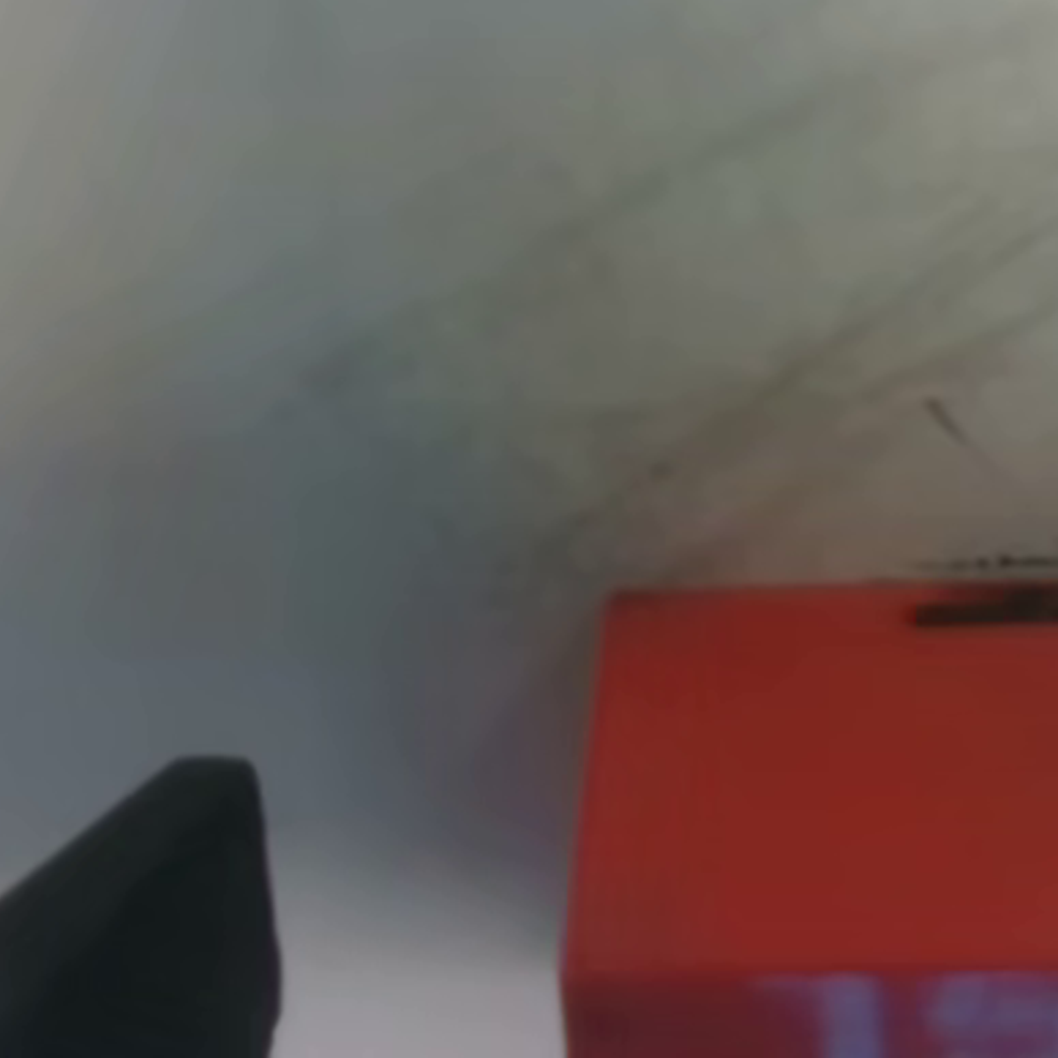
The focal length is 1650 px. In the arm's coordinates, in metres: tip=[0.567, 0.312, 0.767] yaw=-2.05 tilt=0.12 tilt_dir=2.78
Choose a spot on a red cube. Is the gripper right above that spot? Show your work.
Red cube: at (890, 827)
Where the gripper would land: (794, 694)
Offset right in the image: about 0.006 m
Offset up in the image: about 0.011 m (as if seen from straight overhead; perspective puts the point's pixel below the landing spot)
Image right, in the arm's axes = (cos(yaw), sin(yaw)) = (cos(-2.05), sin(-2.05)) = (-0.461, -0.887)
Image up, in the arm's axes = (-sin(yaw), cos(yaw)) = (0.887, -0.461)
Move = offset right * image right + offset up * image up = 0.006 * (-0.461, -0.887) + 0.011 * (0.887, -0.461) = (0.007, -0.010) m
Goal = tip + move = (0.567, 0.312) + (0.007, -0.010) = (0.574, 0.302) m
Distance to move = sqrt(0.007^2 + (-0.010)^2) = 0.012 m
Lined up (within 0.02 m)? 0.012 < 0.02, so yes
